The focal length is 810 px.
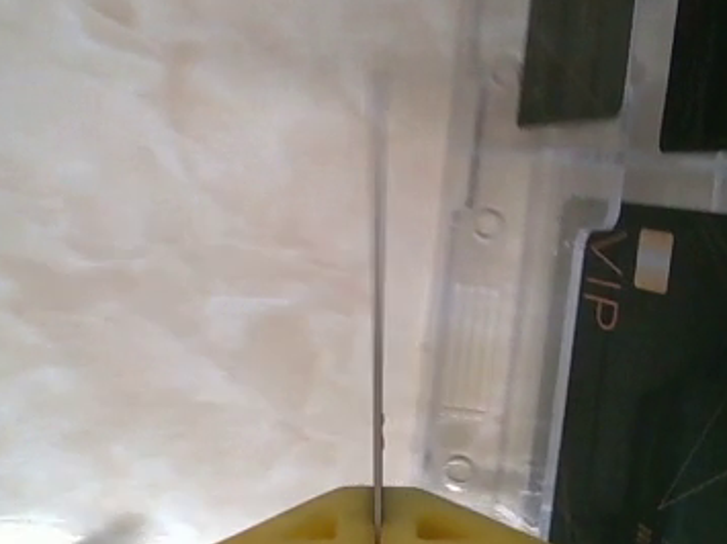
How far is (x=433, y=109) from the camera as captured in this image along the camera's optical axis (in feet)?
0.638

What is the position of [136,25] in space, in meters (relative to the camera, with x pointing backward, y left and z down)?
(-0.200, 0.057, -0.062)

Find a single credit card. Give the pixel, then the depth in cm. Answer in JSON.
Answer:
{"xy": [379, 301], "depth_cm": 20.1}

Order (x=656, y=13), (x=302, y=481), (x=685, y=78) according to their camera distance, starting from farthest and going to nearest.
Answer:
(x=302, y=481) > (x=656, y=13) > (x=685, y=78)

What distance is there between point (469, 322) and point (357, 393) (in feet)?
0.110

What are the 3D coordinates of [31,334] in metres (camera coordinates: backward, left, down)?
(-0.212, 0.086, 0.016)

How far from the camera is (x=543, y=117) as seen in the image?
18.9cm

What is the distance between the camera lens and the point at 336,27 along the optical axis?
195 mm

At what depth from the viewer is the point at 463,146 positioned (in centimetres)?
19.5

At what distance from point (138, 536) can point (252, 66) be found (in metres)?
0.125

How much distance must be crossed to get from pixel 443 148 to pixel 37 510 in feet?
0.468

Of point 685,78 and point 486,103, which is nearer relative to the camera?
point 685,78

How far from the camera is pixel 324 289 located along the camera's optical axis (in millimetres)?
202

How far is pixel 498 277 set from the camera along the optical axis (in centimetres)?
19.7

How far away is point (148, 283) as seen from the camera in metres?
0.207

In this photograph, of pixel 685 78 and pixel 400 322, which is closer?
pixel 685 78

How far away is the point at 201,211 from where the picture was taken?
20.4 cm

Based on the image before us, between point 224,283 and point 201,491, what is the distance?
0.055 m
